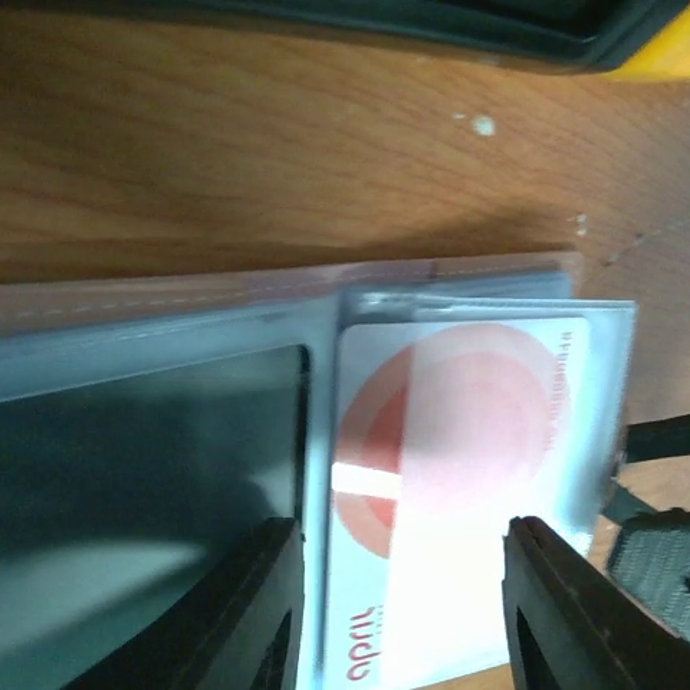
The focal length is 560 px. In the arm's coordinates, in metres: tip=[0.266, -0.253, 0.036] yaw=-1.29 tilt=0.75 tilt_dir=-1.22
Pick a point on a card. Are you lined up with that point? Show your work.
Card: pixel (465, 431)
Going straight down, the gripper lands at: (342, 507)
Error right in the image ≈ 0.029 m
Error up in the image ≈ 0.006 m
Image right, in the arm's axes = (cos(yaw), sin(yaw)) = (cos(-1.29), sin(-1.29)) = (0.277, -0.961)
Image up, in the arm's axes = (-sin(yaw), cos(yaw)) = (0.961, 0.277)
Move = error right × image right + error up × image up = 0.029 × (0.277, -0.961) + 0.006 × (0.961, 0.277) = (0.014, -0.026) m
Target = tip + move = (0.266, -0.253) + (0.014, -0.026) = (0.280, -0.279) m
Distance to move = √(0.014² + (-0.026)²) = 0.030 m
Lined up (within 0.02 m)? 0.030 ≥ 0.02, so no
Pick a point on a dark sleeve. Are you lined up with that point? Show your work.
Dark sleeve: pixel (109, 475)
Going straight down, the gripper lands at: (342, 507)
Error right in the image ≈ -0.036 m
Error up in the image ≈ 0.020 m
Image right, in the arm's axes = (cos(yaw), sin(yaw)) = (cos(-1.29), sin(-1.29)) = (0.277, -0.961)
Image up, in the arm's axes = (-sin(yaw), cos(yaw)) = (0.961, 0.277)
Move = error right × image right + error up × image up = -0.036 × (0.277, -0.961) + 0.020 × (0.961, 0.277) = (0.009, 0.040) m
Target = tip + move = (0.266, -0.253) + (0.009, 0.040) = (0.275, -0.213) m
Distance to move = √(0.009² + 0.040²) = 0.041 m
Lined up (within 0.02 m)? 0.041 ≥ 0.02, so no
